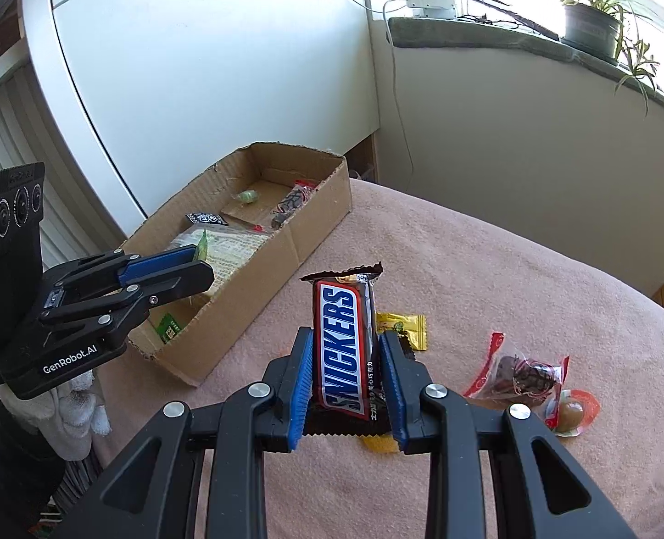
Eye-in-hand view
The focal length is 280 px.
In terms of distance to the camera, which is greater: the red-edged dark packet at pixel (521, 370) or the box at pixel (324, 205)?

box

Does point (343, 451) or the pink cloth at pixel (525, 273) sit farther from the camera?

pink cloth at pixel (525, 273)

Identify the one closer to the camera: point (464, 258) or point (476, 53).

point (464, 258)

Please estimate how far the red-edged dark packet at pixel (521, 370) lies from point (423, 122). Measure in millimeters.

635

